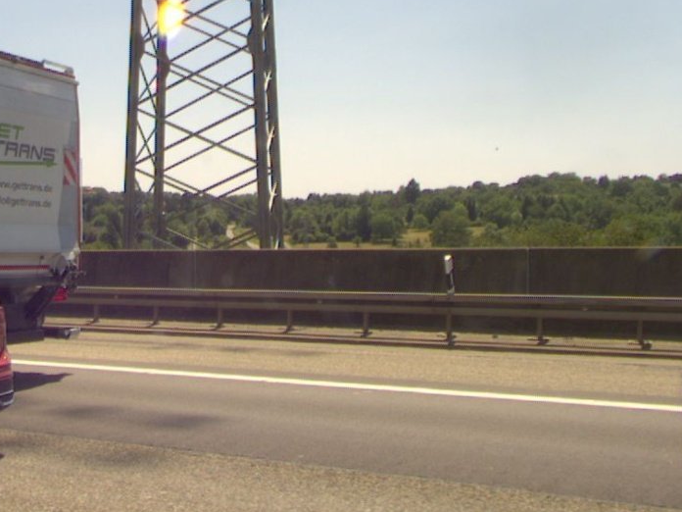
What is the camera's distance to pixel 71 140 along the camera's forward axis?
11363 mm

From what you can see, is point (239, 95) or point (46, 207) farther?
point (239, 95)

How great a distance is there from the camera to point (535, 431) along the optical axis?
8551 millimetres

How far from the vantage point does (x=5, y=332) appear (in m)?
6.83

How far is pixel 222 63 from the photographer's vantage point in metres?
42.5

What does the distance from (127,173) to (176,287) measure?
2531 centimetres

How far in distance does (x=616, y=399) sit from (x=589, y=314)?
4238 mm

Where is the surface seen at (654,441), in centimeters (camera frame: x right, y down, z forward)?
(237, 139, 828)

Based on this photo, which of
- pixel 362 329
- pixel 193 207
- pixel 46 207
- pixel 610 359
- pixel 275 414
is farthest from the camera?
pixel 193 207

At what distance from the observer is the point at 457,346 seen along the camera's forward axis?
586 inches

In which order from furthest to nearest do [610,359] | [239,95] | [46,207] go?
[239,95], [610,359], [46,207]

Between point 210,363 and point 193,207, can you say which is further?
point 193,207

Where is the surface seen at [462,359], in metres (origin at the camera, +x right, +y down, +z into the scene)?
(1.61, 1.37, 14.12)

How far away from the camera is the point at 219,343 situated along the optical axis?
1546 cm

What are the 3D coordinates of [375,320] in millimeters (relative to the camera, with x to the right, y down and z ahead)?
(538, 1063, 17087)

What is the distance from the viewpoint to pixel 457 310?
15414 millimetres

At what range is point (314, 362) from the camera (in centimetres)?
1332

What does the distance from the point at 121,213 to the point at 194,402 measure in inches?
1345

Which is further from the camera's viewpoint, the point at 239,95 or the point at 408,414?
the point at 239,95

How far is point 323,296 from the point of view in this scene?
1611 cm

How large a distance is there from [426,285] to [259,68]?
2749 cm

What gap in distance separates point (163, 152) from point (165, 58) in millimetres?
7695

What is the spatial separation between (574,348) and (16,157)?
8.38m
